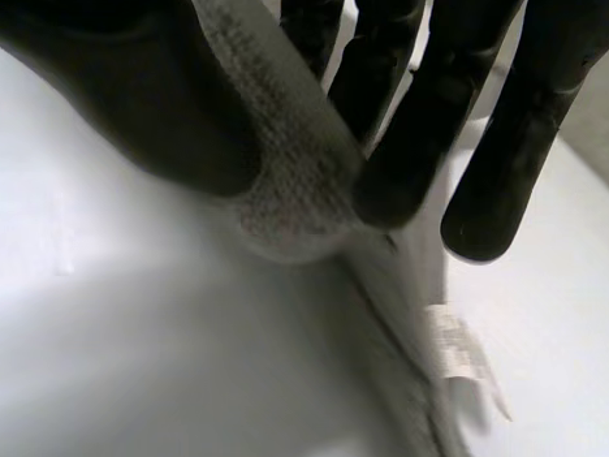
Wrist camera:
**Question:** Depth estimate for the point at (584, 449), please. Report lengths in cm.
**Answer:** 23.8 cm.

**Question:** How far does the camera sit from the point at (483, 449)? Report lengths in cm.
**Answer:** 21.4 cm.

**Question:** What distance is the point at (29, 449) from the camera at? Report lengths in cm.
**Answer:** 13.5 cm.

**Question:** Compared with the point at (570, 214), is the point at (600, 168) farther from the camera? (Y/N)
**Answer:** Y.

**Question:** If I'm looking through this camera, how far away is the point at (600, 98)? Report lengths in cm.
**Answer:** 60.0 cm.

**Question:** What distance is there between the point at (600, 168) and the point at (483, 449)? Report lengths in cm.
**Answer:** 51.1 cm.

